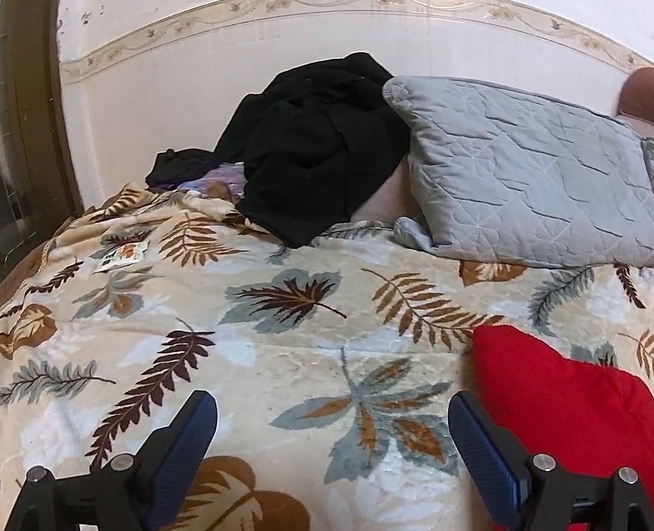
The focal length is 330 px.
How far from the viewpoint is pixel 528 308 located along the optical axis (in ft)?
1.285

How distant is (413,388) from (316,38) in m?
0.872

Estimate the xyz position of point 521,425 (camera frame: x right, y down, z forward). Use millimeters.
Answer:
(146, 115, 193)

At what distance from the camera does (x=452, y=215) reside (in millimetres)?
454

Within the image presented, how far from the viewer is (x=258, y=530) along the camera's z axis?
17.0 centimetres

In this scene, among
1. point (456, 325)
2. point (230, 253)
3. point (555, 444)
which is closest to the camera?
point (555, 444)

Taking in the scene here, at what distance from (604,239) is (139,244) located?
833 mm

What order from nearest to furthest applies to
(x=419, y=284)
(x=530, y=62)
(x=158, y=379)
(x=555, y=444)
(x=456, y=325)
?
(x=555, y=444) → (x=158, y=379) → (x=456, y=325) → (x=419, y=284) → (x=530, y=62)

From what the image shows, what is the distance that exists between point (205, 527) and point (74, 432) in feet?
0.550

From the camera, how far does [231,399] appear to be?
0.275 meters

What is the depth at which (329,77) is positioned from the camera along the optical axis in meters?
0.690

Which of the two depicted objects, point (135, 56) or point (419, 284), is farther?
point (135, 56)

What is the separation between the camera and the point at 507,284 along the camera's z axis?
436 millimetres

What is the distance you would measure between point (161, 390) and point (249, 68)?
0.870m

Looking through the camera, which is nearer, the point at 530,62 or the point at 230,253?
the point at 230,253

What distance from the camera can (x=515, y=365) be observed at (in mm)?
252

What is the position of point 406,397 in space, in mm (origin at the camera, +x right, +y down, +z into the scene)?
(74, 122, 284)

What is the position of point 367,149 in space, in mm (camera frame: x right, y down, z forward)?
(72, -212, 574)

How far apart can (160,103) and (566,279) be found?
116.2cm

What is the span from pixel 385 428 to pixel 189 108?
101.1 centimetres

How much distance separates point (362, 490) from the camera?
20.4 centimetres

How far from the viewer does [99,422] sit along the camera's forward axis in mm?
233

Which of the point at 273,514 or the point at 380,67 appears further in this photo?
the point at 380,67
